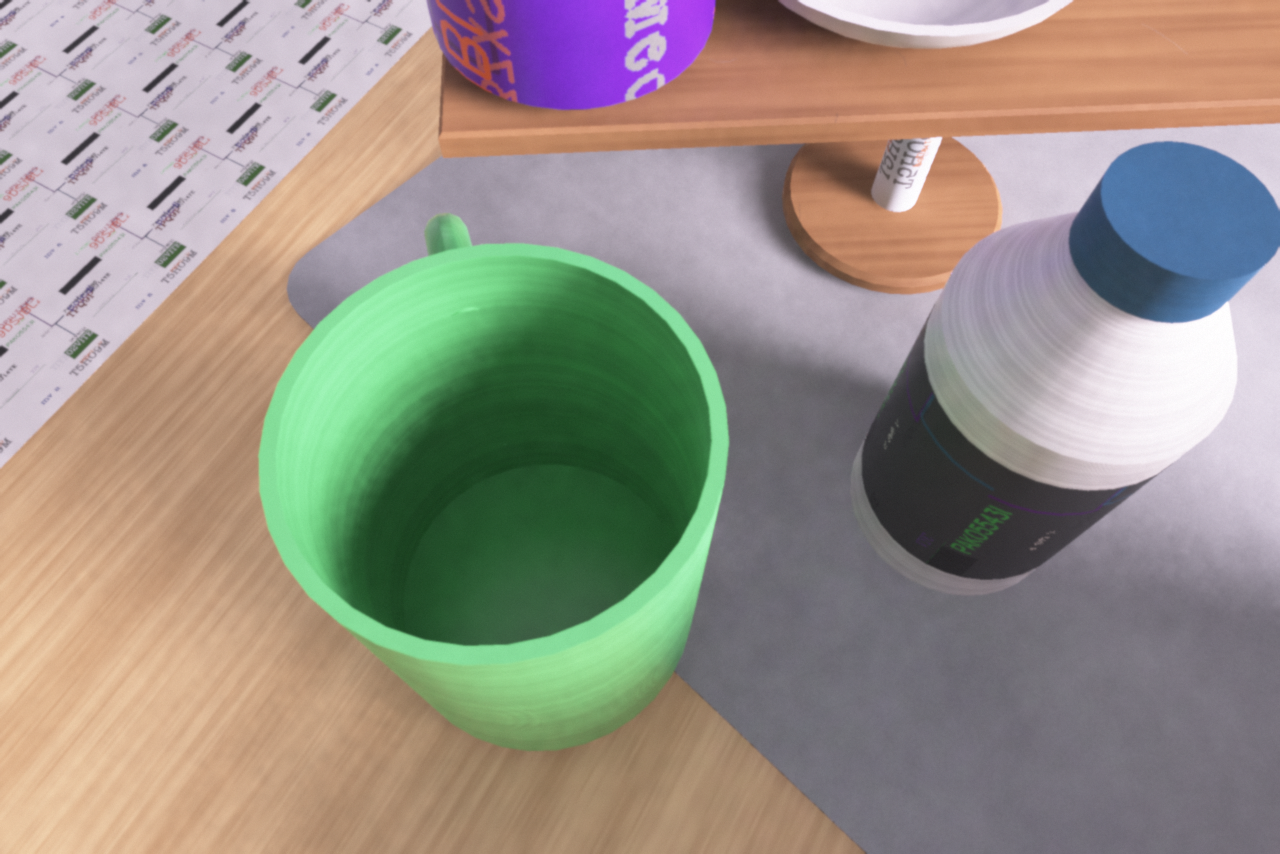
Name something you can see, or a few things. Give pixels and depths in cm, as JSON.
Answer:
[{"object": "bottle", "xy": [1064, 370], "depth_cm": 17.1}]

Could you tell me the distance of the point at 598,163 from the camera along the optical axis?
327 millimetres

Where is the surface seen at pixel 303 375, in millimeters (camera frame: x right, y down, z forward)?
(-62, -10, 168)

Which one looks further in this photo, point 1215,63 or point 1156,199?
point 1215,63

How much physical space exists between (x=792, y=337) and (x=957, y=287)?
0.343 ft

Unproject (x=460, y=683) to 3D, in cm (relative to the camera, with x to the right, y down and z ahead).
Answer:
(-3.1, 4.5, 15.9)

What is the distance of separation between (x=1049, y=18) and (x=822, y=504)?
5.46 inches

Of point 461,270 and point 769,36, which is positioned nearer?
point 461,270

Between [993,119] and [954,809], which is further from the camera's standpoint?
[954,809]

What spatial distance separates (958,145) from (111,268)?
1.147 metres

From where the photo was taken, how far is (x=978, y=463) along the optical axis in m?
0.195

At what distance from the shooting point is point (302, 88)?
1297 mm

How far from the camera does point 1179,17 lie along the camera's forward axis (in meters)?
0.222

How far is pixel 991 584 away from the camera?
9.75 inches

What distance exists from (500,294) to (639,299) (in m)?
0.033

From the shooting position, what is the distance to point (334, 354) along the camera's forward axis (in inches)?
6.93

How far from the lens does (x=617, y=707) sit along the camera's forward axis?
0.212 m

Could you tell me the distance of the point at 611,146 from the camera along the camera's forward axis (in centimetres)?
20.9
